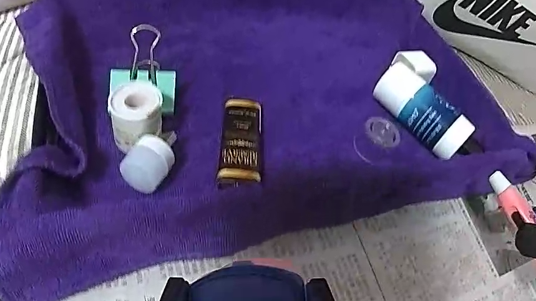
Swinging the camera to the left, is the white tape roll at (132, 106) lost from view earlier or later than the middle of the current shot? -> later
To get the white tape roll out of the picture by the longest sideways route, do I slide it left or right? -> right
